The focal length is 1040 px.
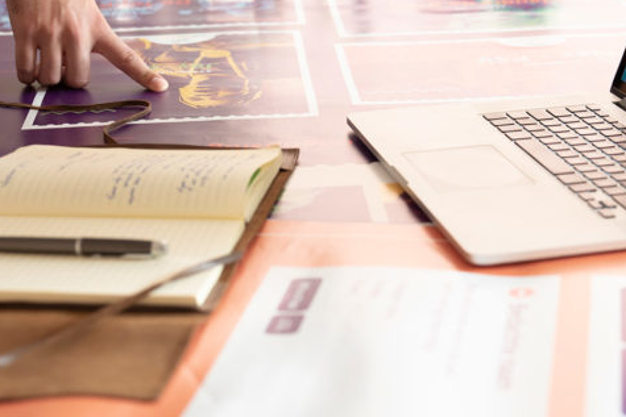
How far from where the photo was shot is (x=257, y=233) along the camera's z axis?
71 centimetres

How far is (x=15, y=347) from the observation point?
0.58 m

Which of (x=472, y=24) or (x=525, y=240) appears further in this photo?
(x=472, y=24)

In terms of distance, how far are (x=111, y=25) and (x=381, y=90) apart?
1.46 feet

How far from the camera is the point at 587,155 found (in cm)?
78

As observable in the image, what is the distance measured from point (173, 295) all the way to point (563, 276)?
0.23 m

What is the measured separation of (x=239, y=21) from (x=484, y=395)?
2.81 feet

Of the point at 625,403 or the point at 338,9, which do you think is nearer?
the point at 625,403

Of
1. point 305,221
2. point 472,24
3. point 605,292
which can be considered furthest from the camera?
point 472,24

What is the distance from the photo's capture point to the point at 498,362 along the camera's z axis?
539 mm

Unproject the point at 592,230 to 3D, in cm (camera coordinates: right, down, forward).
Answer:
(18, 1, 65)

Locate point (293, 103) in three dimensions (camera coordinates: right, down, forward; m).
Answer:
(-0.02, -0.10, 0.99)

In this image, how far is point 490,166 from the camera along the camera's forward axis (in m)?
0.77

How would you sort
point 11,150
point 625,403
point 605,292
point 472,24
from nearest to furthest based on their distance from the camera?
point 625,403 < point 605,292 < point 11,150 < point 472,24

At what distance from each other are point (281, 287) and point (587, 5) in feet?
2.65

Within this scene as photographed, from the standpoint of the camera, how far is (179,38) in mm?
1231

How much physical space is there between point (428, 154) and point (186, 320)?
0.92 ft

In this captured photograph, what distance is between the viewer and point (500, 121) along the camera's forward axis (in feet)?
2.81

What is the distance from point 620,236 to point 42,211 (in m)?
0.38

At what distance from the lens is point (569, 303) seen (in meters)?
0.59

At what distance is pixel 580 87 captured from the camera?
975mm

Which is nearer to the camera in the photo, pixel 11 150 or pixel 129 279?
pixel 129 279

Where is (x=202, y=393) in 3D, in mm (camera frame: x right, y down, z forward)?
(-53, 90, 532)
